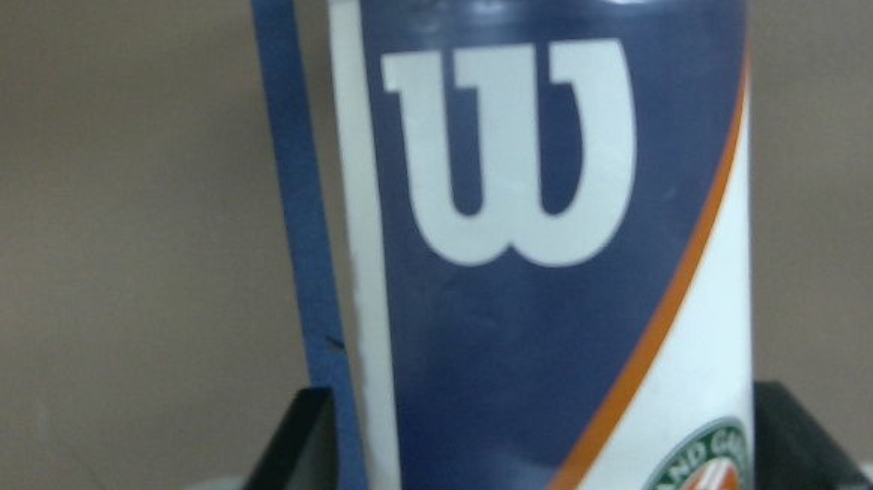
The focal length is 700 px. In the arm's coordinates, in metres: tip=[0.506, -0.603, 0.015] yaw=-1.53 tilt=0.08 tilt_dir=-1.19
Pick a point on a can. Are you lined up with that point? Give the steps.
Can: at (541, 167)
Spot straight below the gripper: (525, 371)
Offset right in the image ≈ -0.007 m, ignoring height (the point only appears right of the landing spot because of the viewpoint)
Offset up in the image ≈ 0.061 m
Image right, in the arm's axes = (cos(yaw), sin(yaw)) = (cos(-1.53), sin(-1.53)) = (0.041, -0.999)
Image up, in the arm's axes = (-sin(yaw), cos(yaw)) = (0.999, 0.041)
Move = offset right × image right + offset up × image up = -0.007 × (0.041, -0.999) + 0.061 × (0.999, 0.041) = (0.061, 0.009) m
Goal = tip + move = (0.506, -0.603) + (0.061, 0.009) = (0.567, -0.594) m
Length of the move = √(0.061² + 0.009²) = 0.062 m
Lined up (within 0.02 m)? 0.062 ≥ 0.02, so no
